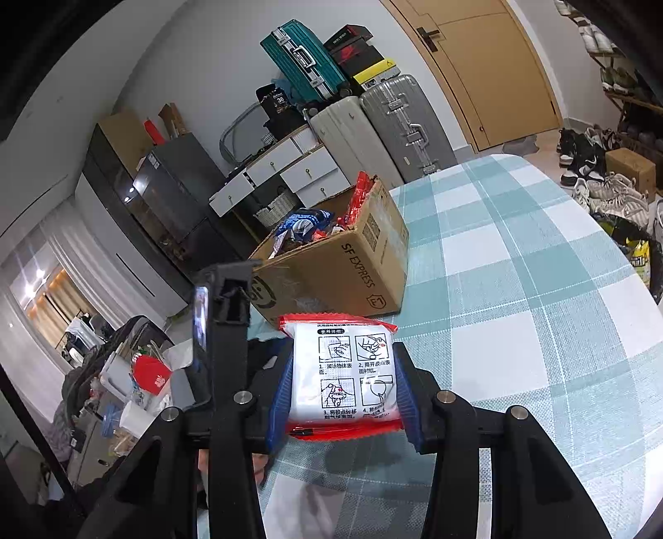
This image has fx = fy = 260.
the spot at [279, 451] depth (from camera) - 21.6 centimeters
table pixel - [518, 290]
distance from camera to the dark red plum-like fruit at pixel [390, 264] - not in view
